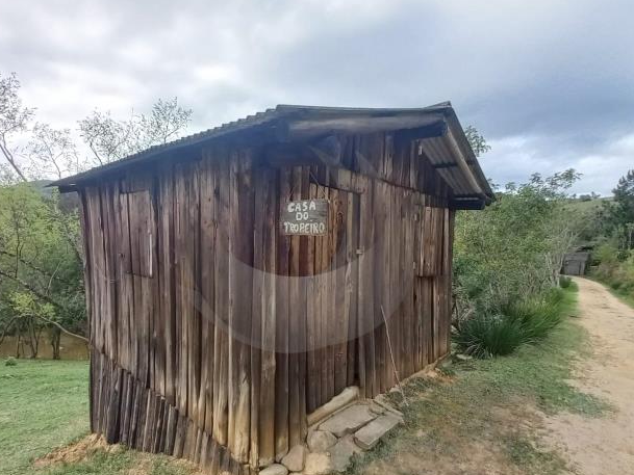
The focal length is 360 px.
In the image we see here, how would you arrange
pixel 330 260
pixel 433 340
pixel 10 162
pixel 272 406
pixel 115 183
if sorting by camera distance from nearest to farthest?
pixel 272 406
pixel 330 260
pixel 115 183
pixel 433 340
pixel 10 162

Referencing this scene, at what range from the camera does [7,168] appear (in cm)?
1329

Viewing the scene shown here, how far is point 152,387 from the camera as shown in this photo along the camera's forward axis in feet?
13.6

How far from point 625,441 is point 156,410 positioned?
536cm

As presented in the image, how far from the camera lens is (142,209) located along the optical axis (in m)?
4.21

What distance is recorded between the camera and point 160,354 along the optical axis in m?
4.02

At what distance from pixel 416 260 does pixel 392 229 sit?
971 mm

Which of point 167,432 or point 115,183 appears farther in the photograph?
point 115,183

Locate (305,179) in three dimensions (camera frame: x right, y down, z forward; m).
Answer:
(-0.12, -0.54, 3.41)

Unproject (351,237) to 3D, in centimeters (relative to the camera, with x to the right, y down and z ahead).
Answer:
(37, 1, 407)

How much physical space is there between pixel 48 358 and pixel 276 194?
21.4 metres

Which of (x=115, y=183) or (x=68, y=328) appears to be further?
(x=68, y=328)

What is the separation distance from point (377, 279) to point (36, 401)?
8.32 m

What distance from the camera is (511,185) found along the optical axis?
11.0 m

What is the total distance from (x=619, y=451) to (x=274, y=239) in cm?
424

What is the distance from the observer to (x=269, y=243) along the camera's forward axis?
10.5ft

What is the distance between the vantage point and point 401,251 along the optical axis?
518cm

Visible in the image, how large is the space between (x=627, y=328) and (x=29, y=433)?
1435 cm

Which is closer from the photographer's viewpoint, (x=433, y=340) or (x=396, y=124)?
(x=396, y=124)

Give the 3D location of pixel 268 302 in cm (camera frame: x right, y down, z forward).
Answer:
(-45, 59, 316)

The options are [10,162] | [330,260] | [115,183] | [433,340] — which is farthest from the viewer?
[10,162]

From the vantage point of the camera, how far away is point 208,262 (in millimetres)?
3439

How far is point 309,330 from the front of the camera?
3.52m
